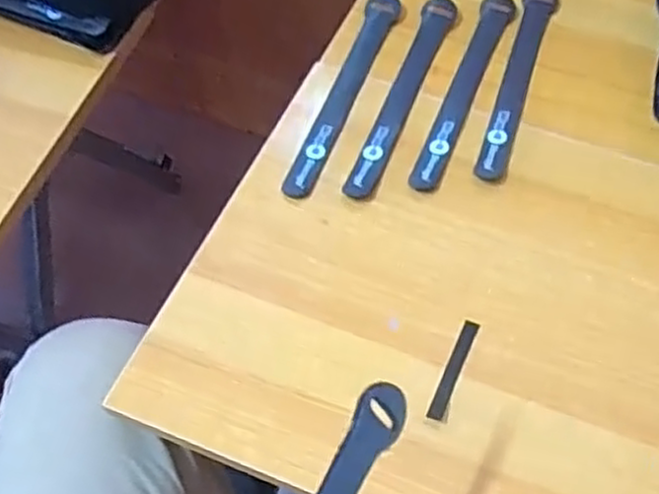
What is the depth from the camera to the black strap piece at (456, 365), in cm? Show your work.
Edge pixels: (472, 320), (434, 420)
Real size across the view: about 6.2 cm
Apparent size = sqrt((472 - 434)^2 + (420 - 320)^2) = 107 px
Focal length: about 740 px
Depth = focal length * real size / apparent size = 740 * 6.2 / 107 = 42.9 cm
